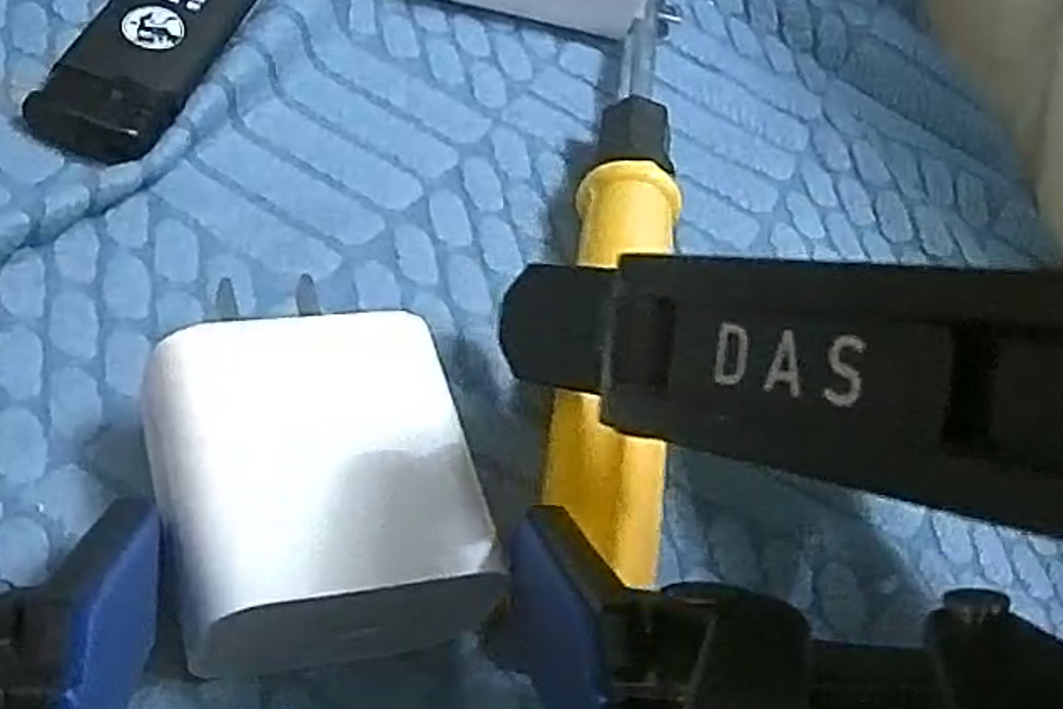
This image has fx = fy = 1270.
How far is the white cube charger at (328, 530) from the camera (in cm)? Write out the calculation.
Actual size: about 4.9 cm
Opposite edges: (295, 317), (349, 659)
Size in the image = sqrt((349 - 295)^2 + (659 - 317)^2) = 346 px
Depth = focal length * actual size / size in the image = 1270 * 4.9 / 346 = 18.0 cm
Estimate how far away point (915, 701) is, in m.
0.089
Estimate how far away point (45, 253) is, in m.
0.214
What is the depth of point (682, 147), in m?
0.274
